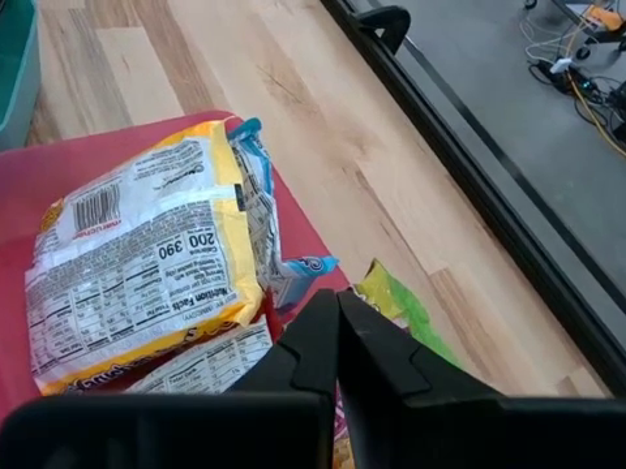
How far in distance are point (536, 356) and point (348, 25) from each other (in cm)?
39.8

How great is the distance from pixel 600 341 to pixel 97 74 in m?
0.472

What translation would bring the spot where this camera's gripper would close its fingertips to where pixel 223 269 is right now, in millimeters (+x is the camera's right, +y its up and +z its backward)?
(-47, 3, -82)

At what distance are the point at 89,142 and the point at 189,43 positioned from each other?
0.218 m

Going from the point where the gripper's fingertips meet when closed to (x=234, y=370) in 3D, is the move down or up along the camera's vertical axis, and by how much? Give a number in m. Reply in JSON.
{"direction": "down", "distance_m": 0.041}

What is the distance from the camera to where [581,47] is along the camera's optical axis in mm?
2805

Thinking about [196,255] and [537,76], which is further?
[537,76]

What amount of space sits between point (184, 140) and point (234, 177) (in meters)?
0.035

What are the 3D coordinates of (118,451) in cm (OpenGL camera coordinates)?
(-1.6, -1.8, -3.5)

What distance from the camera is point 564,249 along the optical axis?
1.831 metres

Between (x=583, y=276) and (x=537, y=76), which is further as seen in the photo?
(x=537, y=76)

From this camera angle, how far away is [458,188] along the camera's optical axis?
42.2 cm

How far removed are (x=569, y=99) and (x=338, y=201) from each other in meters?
2.758

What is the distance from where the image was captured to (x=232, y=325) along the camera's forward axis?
19.6cm

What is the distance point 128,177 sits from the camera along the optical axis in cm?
22.1

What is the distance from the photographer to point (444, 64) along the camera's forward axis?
2.342m

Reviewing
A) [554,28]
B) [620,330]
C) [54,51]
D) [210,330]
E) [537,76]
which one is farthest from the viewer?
[554,28]

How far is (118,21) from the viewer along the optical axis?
397 millimetres

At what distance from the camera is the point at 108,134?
0.805 ft

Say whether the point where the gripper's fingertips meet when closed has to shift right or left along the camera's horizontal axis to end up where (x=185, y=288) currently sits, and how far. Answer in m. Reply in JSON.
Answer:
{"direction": "left", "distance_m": 0.064}

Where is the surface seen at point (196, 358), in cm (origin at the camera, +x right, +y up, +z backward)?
(-5.4, -5.7, -19.4)

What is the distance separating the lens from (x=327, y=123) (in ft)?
1.352

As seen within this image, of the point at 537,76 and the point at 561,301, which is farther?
the point at 537,76

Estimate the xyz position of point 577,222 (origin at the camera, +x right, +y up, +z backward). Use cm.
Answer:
(119.2, 5.6, -196.1)

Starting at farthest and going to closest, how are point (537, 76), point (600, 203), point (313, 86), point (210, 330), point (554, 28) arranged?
point (554, 28) → point (537, 76) → point (600, 203) → point (313, 86) → point (210, 330)

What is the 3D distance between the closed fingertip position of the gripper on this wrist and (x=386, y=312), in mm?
103
